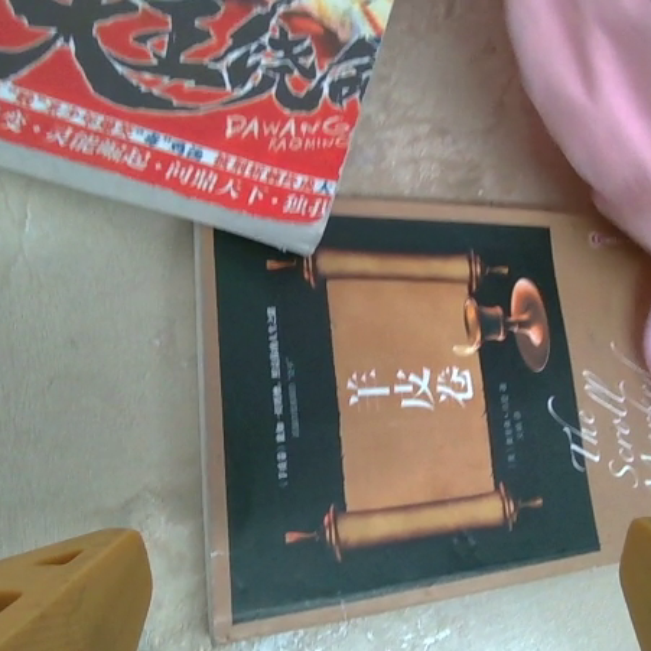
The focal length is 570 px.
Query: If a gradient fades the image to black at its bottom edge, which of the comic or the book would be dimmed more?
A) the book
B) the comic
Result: A)
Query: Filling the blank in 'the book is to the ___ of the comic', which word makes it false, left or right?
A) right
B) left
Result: B)
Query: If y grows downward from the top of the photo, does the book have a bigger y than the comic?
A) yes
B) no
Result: A)
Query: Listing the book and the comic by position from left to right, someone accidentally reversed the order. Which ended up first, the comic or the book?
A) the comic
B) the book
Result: B)
